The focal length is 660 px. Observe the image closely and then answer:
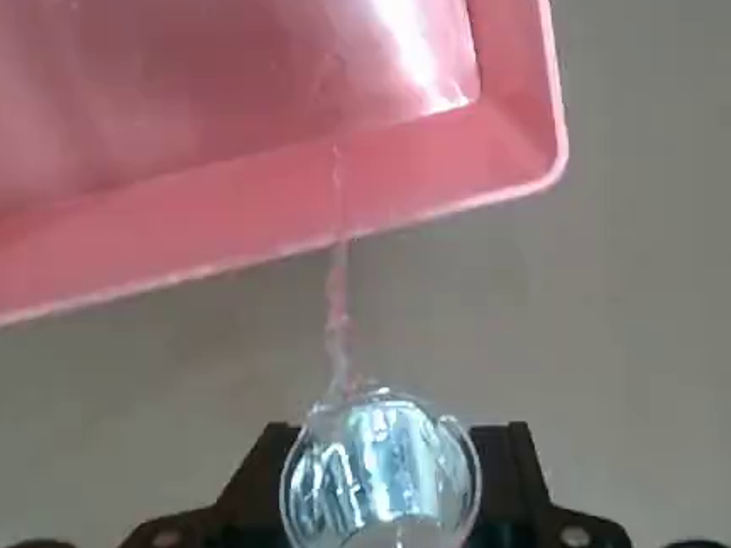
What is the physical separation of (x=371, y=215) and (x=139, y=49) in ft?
0.468

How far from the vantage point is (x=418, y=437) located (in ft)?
0.448

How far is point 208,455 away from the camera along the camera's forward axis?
41.6cm

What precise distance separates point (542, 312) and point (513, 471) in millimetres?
271

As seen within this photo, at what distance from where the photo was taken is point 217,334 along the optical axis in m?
0.377

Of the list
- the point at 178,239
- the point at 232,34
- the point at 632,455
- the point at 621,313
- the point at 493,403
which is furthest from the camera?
the point at 632,455

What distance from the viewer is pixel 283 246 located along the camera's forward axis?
242mm

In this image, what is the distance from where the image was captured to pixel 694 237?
36.2 cm

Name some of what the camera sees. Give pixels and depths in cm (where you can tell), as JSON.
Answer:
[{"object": "small beaker", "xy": [379, 501]}, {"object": "pink tray", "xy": [232, 213], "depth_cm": 27.9}]

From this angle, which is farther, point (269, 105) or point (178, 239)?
point (269, 105)

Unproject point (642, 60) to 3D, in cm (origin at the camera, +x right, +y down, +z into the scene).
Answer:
(14.1, -10.9, 31.5)

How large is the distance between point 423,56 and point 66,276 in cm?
18.1

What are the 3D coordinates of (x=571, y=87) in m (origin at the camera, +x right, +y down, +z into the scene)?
(0.105, -0.095, 0.320)

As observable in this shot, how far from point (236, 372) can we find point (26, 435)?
126 millimetres

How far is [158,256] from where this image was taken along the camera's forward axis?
0.260m

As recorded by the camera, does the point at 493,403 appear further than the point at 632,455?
No

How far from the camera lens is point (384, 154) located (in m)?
0.295

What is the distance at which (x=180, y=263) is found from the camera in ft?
0.823
